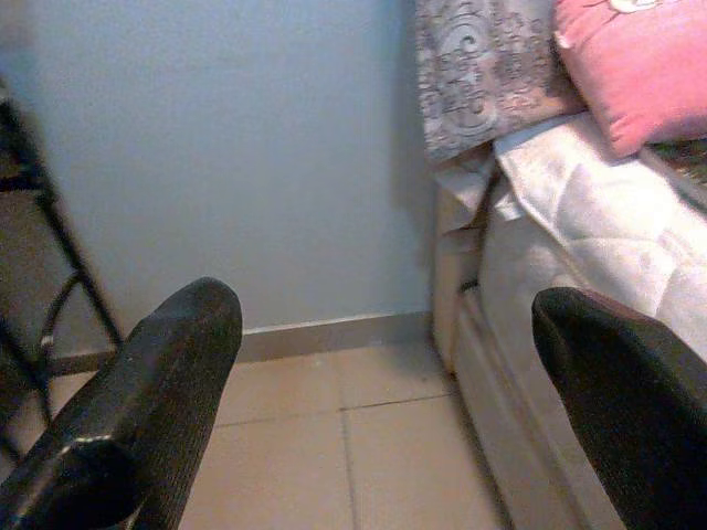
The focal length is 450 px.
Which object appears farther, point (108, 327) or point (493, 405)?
point (108, 327)

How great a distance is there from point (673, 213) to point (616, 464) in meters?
0.410

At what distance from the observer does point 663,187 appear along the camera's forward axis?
1.396 feet

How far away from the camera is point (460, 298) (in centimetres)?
81.2

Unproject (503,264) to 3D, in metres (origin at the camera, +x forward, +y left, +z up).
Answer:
(0.611, -0.204, -0.002)

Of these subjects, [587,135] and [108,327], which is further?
[108,327]

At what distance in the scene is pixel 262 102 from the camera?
29.20 inches

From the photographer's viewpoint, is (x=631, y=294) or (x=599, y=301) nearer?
(x=599, y=301)

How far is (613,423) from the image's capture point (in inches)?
2.97

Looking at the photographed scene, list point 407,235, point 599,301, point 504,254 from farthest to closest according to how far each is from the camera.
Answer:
point 407,235
point 504,254
point 599,301

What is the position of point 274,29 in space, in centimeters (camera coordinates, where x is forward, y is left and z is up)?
(68.4, 12.1, 36.0)

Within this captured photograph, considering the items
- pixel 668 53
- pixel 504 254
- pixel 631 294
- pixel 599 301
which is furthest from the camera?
pixel 504 254

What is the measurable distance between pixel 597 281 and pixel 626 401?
0.397m

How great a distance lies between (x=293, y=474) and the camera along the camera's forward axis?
0.828m

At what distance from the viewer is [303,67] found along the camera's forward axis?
2.355 ft

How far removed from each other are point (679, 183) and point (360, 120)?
1.613 ft

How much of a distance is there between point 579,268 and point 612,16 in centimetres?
30.5

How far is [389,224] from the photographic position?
87.4 cm

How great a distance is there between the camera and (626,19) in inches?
19.57

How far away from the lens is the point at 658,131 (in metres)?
0.458

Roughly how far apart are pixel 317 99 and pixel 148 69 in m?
0.268

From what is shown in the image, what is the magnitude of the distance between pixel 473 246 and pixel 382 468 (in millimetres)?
440

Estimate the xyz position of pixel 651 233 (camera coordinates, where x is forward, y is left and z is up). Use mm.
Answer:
(395, -264, 26)
